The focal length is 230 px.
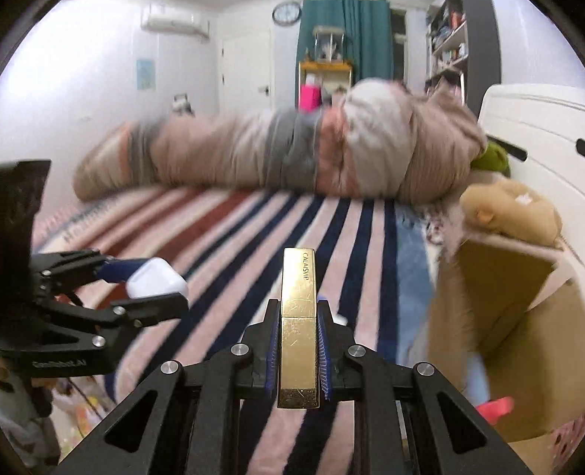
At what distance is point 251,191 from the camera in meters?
0.674

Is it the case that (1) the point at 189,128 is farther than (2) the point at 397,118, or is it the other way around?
(1) the point at 189,128

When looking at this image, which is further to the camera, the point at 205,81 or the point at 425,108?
the point at 205,81

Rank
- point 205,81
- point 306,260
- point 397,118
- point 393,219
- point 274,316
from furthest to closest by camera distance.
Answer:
1. point 205,81
2. point 393,219
3. point 397,118
4. point 306,260
5. point 274,316

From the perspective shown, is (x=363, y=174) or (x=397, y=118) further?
(x=363, y=174)

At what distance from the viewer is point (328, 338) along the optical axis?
0.086 meters

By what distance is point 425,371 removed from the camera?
0.195 feet

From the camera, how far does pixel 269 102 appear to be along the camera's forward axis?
9.087ft

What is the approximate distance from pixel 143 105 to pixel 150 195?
2090 millimetres

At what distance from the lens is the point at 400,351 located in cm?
24.6

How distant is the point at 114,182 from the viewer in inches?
26.44

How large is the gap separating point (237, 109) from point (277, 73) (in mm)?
816

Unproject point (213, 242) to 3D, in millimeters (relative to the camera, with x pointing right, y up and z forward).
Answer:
(-162, -10, 449)

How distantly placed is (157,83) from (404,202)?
2.824 m

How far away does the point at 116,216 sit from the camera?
21.90 inches

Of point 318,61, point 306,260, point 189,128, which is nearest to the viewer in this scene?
point 306,260

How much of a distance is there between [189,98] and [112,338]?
3241 millimetres

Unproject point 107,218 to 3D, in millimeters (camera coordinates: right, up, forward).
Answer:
(-582, 69, 546)

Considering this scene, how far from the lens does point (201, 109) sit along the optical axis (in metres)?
2.653

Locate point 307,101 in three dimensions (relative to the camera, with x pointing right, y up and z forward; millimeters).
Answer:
(172, 1548, 2280)

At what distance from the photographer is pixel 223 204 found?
1.971ft

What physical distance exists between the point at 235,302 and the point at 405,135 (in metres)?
0.513

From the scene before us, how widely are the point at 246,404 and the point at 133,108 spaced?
107.45 inches
